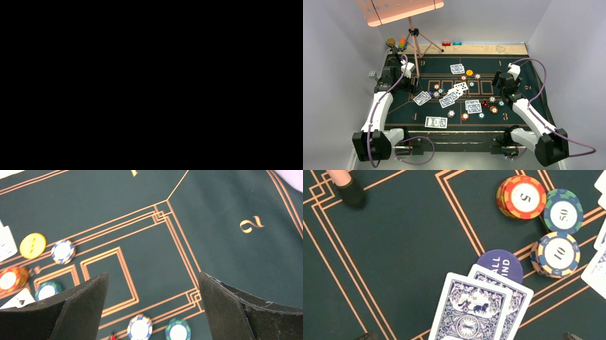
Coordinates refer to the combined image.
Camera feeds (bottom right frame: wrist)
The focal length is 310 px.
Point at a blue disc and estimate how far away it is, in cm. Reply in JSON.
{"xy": [500, 263], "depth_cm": 28.9}
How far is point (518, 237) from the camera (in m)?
0.296
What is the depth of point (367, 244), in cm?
27.4
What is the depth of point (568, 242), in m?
0.280
